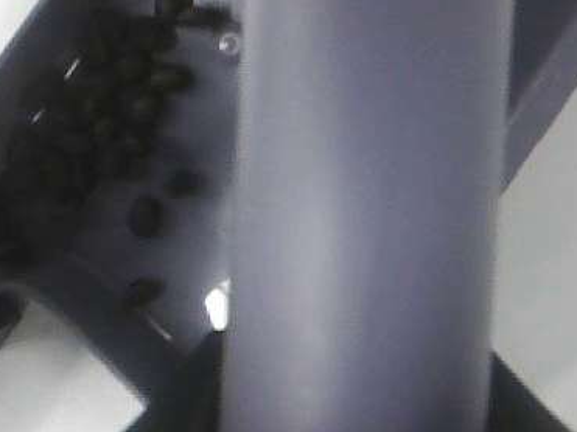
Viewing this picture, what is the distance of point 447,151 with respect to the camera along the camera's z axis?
0.082 m

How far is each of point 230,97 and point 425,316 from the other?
0.556 ft

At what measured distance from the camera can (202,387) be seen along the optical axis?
3.84 inches

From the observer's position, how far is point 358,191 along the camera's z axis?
0.265 ft

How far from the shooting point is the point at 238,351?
0.090 m

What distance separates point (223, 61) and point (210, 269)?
0.066 meters

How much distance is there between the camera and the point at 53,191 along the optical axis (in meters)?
0.255

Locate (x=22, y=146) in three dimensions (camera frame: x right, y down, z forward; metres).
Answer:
(-0.084, -0.022, 0.254)

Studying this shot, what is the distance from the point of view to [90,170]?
0.823 ft

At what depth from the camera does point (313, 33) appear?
82 mm

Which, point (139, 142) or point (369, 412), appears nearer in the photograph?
point (369, 412)

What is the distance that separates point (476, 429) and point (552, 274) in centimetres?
16.5

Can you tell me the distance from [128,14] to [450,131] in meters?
0.182

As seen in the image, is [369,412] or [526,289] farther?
[526,289]

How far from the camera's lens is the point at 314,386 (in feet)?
0.270

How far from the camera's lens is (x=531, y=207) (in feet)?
0.783

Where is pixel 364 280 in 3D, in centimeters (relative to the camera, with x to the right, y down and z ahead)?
(0.8, 0.7, 8.1)

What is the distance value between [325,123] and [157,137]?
0.566 feet

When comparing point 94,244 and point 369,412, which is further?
point 94,244

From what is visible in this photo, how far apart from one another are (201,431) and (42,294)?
0.580ft

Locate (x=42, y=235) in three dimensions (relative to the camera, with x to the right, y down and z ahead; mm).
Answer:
(-80, 6, 261)
